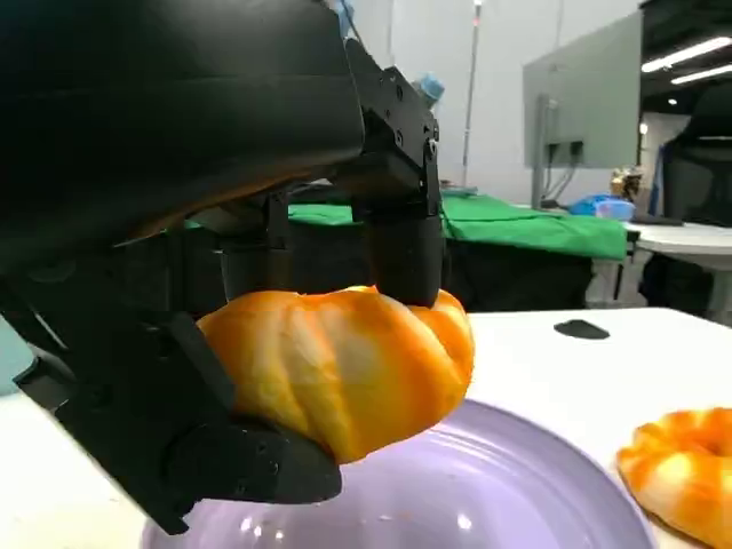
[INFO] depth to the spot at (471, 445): 268 millimeters.
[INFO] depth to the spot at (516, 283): 810 millimeters.
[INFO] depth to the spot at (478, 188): 2044 millimeters.
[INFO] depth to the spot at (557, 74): 1274 millimeters.
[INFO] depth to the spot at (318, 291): 763 millimeters.
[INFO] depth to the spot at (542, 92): 1360 millimeters.
